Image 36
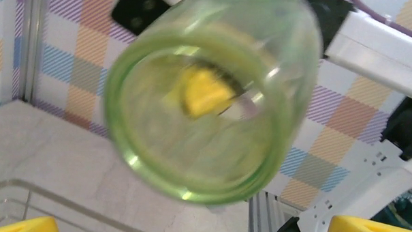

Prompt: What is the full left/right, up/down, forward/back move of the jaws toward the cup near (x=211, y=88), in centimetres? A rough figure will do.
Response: Estimate: 1 cm to the right, 5 cm up and 0 cm forward.

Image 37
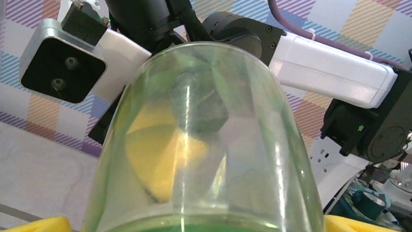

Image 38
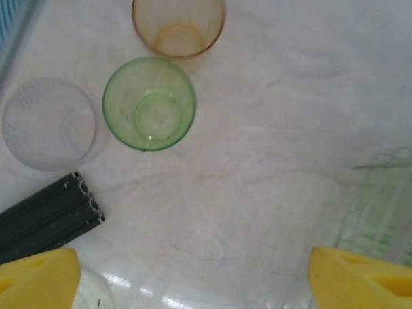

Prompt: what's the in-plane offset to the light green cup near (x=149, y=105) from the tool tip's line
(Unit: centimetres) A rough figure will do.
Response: That's 4 cm to the left and 0 cm up.

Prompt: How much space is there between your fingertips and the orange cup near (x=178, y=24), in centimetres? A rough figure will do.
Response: Around 26 cm, I'd say.

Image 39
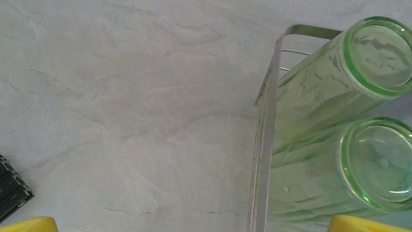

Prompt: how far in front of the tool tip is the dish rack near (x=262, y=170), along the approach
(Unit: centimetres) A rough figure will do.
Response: 11 cm.

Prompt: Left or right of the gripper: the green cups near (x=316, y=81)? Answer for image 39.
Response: I'm going with right.

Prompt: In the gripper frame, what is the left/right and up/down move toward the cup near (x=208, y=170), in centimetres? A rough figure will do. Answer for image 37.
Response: You'd go 0 cm to the right and 4 cm up.

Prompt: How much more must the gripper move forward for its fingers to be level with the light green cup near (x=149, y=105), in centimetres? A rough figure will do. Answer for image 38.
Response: The light green cup near (x=149, y=105) is 21 cm ahead.

